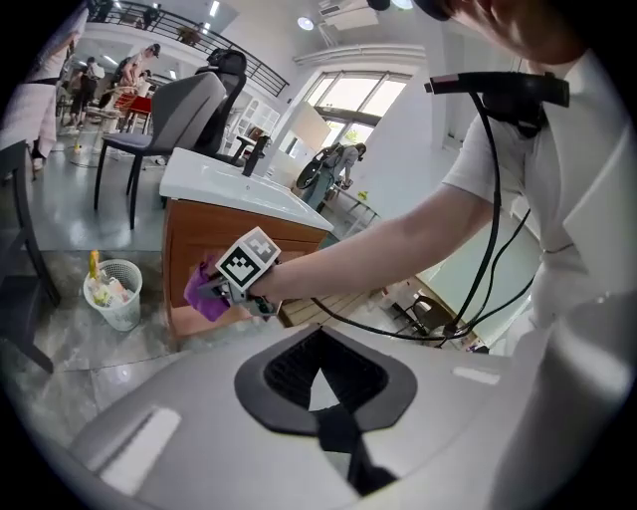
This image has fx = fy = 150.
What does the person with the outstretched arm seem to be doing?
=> They seem to be handling a purple item beside a wooden cabinet with a white top, perhaps to wipe it or put the item away.
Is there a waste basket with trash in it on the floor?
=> Yes, a light-coloured basket with trash in it is on the floor.
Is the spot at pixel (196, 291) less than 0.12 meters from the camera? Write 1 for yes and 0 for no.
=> 0
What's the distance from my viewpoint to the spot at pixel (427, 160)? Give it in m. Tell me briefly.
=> Approximately 2.10 meters.
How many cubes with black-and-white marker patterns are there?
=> There is one cube with black-and-white marker patterns.
